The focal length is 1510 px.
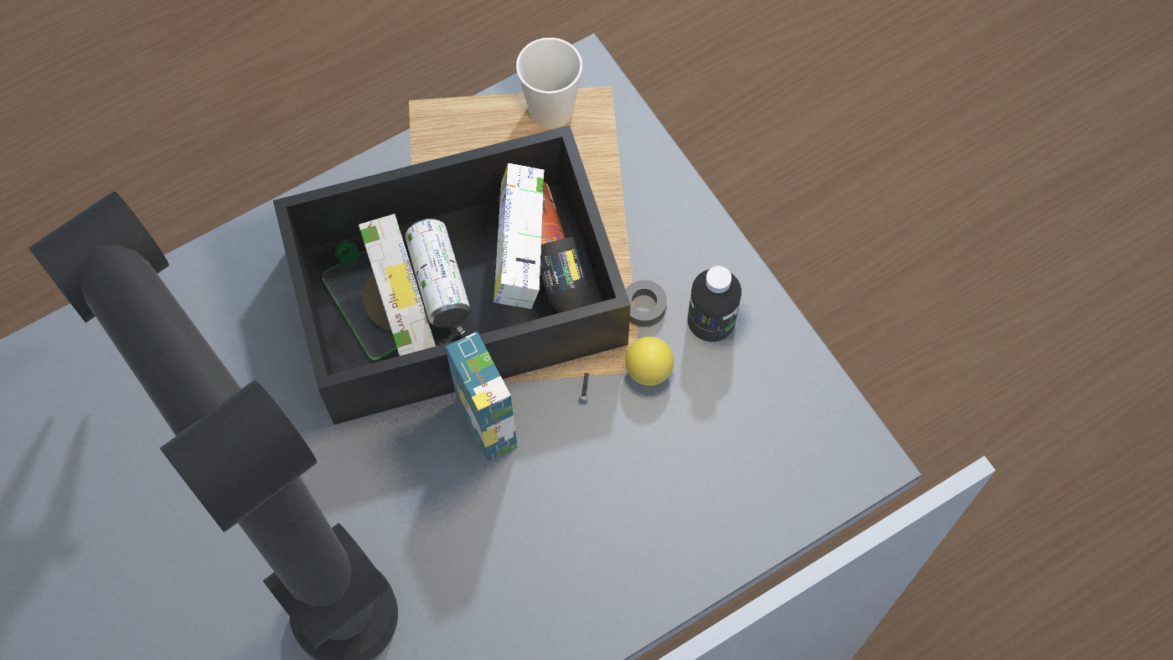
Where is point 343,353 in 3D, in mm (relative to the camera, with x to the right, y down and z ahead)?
(-305, 29, 1904)

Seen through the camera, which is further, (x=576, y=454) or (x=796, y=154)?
(x=796, y=154)

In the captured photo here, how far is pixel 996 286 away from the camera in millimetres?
2960

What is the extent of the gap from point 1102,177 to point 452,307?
173.7 centimetres

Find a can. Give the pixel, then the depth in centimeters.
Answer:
[437, 273], 185.8 centimeters

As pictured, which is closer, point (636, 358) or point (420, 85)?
point (636, 358)

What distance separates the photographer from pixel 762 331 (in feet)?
6.295

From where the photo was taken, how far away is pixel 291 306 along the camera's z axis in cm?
193.5

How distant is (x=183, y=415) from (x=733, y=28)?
2107 mm

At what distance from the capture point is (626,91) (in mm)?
2064

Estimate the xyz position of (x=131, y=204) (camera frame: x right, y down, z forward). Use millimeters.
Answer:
(-913, -251, 3038)

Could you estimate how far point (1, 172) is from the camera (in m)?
3.070

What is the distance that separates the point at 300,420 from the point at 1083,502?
157.4 cm

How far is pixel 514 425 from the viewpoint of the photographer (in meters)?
1.786

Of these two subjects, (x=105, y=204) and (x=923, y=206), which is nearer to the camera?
(x=105, y=204)

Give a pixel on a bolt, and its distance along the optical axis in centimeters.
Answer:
(455, 334), 190.1 centimeters

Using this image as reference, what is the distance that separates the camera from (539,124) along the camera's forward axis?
203.9cm

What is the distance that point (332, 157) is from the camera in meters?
3.082

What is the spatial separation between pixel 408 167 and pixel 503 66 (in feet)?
4.392
